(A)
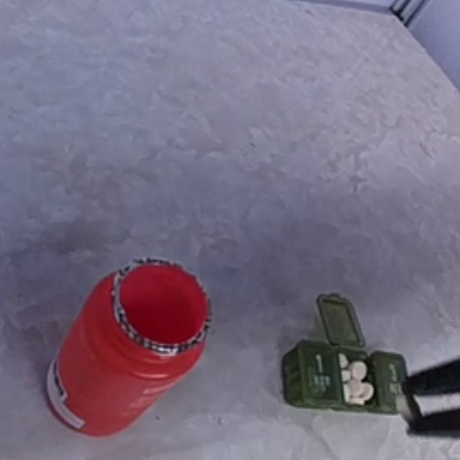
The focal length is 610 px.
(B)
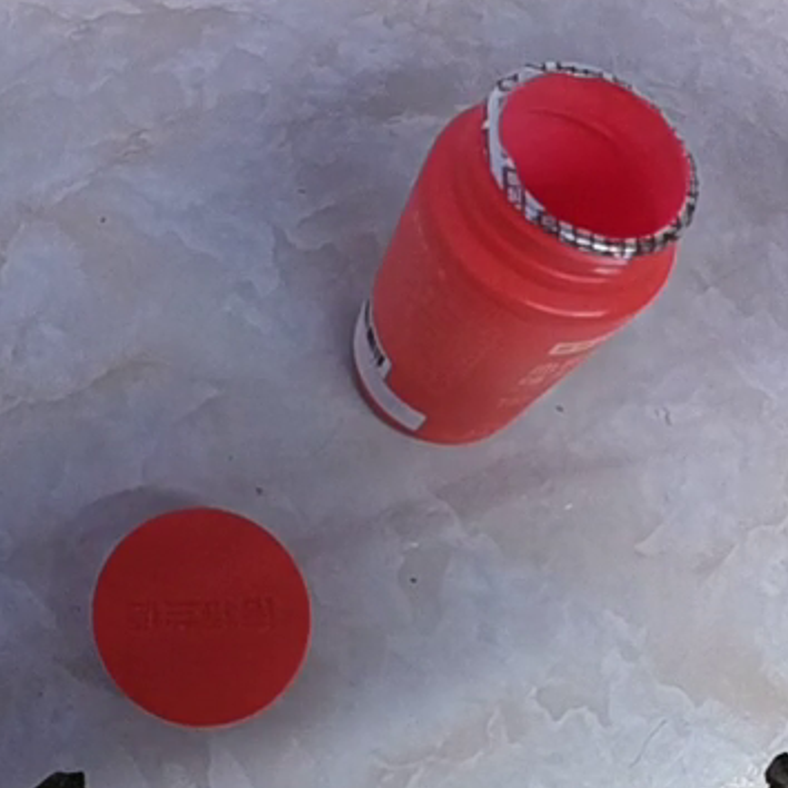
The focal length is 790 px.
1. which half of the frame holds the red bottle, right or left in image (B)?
right
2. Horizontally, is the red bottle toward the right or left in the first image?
left
